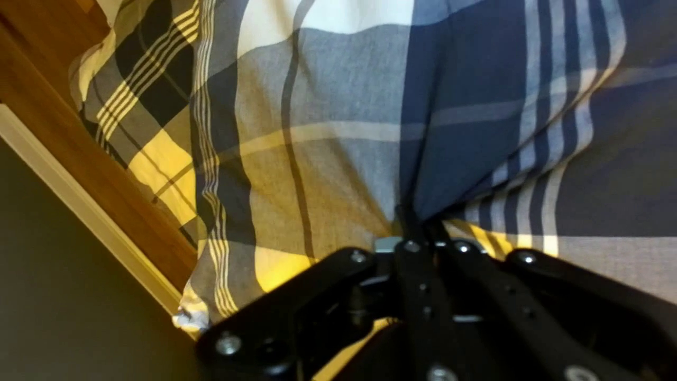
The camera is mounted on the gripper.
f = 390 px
Q1. How far is pixel (40, 180) from me, looking through this camera?
A1. approx. 1.68m

Q2. Estimate depth: pixel (116, 286).
A2. approx. 1.72m

Q3. Taking 3m as the threshold, is pixel (65, 248) beyond it from the camera? Write 1 for yes and 0 for no.
A3. 0

Q4. I want the one farther from the camera, pixel (347, 345) or pixel (5, 351).
A4. pixel (5, 351)

